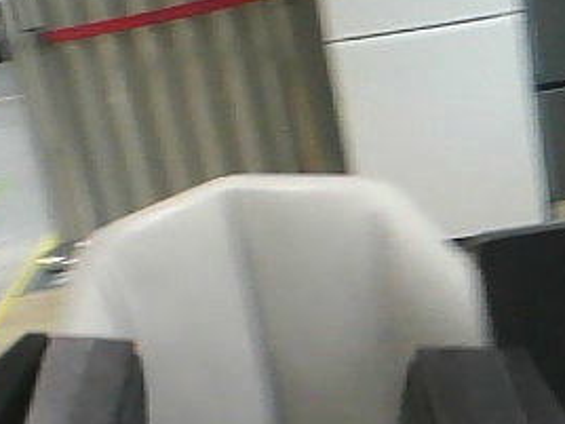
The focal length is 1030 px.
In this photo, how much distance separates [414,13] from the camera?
314.8 cm

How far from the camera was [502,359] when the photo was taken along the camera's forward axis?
112 millimetres

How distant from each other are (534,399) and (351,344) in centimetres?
97.0

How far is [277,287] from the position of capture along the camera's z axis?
3.503ft

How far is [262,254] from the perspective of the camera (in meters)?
1.071

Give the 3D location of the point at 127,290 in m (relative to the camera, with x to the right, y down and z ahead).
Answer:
(-0.156, 0.078, 1.045)

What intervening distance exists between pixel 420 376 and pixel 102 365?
34mm

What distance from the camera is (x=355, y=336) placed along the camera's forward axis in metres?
1.064

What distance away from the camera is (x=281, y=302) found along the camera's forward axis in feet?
3.504

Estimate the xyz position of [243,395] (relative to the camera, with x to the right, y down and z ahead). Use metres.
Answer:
(-0.040, 0.188, 1.071)

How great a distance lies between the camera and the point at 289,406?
108.7cm

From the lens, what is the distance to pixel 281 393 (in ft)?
3.560

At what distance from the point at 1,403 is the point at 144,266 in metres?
0.963

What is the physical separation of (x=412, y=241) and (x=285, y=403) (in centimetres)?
21.7

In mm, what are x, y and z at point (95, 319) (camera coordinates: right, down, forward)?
(-185, 106, 1027)

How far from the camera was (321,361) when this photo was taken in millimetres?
1073

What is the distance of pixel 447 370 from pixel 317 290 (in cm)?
95.3
